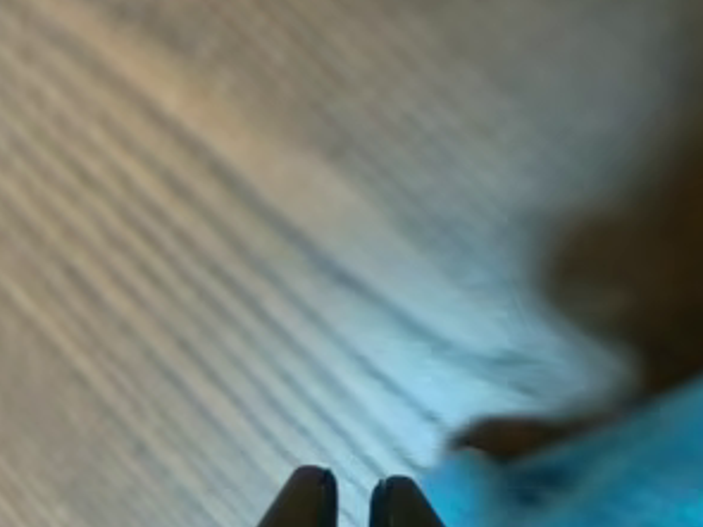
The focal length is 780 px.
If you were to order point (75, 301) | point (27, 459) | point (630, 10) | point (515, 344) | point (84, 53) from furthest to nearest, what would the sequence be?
point (27, 459) → point (75, 301) → point (84, 53) → point (515, 344) → point (630, 10)

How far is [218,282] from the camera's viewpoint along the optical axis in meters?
0.148

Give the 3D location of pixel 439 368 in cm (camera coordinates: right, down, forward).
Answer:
(1.5, 1.7, 13.0)

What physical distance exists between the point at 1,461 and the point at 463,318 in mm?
135

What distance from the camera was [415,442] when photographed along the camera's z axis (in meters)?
0.137

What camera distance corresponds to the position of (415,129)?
4.76 inches

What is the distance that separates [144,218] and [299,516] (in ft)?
0.291

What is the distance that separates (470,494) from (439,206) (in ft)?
0.165

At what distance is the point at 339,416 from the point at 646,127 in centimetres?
7.4

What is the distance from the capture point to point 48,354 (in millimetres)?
178

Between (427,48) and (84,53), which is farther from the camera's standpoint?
(84,53)

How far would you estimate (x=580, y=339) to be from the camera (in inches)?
4.63

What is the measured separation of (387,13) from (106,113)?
6.3cm

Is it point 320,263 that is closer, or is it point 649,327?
point 649,327

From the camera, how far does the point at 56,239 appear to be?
0.167 metres

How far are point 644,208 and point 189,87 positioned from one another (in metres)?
0.081

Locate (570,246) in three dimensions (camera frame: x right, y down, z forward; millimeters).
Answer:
(32, -3, 114)

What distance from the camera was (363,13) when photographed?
12.0cm

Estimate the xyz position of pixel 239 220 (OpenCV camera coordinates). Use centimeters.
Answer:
(-2.0, -0.8, 14.2)

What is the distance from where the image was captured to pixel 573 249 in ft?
0.375

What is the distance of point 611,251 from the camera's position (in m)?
0.112

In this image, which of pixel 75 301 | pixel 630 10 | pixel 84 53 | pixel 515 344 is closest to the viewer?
pixel 630 10
